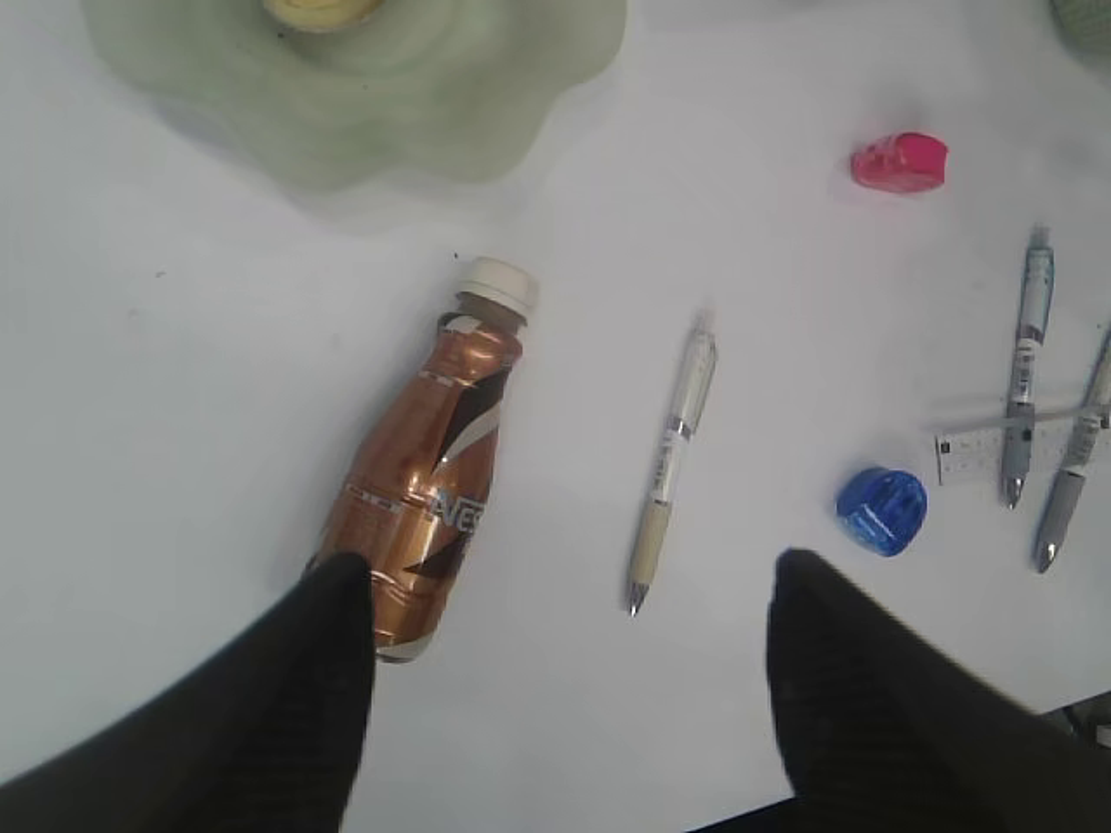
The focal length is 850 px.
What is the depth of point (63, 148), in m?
0.35
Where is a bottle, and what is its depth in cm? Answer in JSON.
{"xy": [410, 504], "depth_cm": 32.6}
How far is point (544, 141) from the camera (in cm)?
39.7
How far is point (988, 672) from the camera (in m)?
0.45
